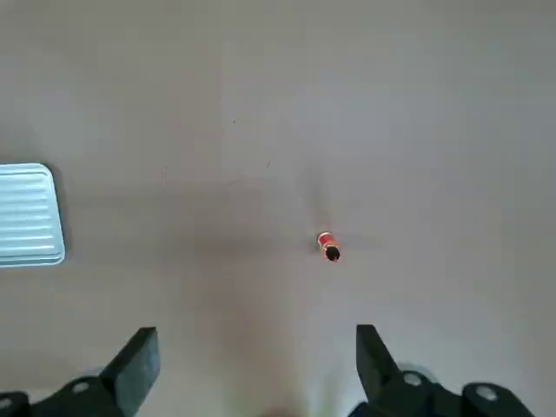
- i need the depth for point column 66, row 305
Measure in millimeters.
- 688 millimeters
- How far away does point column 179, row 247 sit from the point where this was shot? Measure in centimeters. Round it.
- 67 centimeters
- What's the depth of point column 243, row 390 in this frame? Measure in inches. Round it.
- 28 inches
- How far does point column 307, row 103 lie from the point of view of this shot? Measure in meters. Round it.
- 0.61 meters
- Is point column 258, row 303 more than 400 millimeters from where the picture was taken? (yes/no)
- yes
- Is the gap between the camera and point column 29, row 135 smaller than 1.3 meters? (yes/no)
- yes
